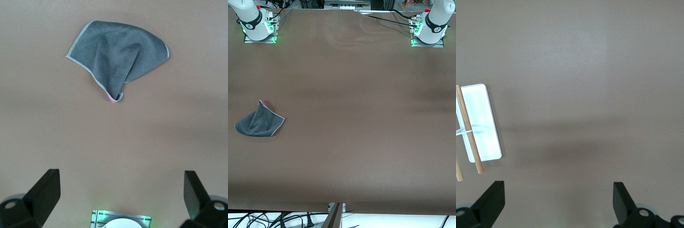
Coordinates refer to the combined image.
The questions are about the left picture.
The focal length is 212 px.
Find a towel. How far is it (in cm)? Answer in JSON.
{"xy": [117, 61], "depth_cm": 54.4}
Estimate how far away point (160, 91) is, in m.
0.576
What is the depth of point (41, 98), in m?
0.577
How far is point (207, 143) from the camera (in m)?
0.622
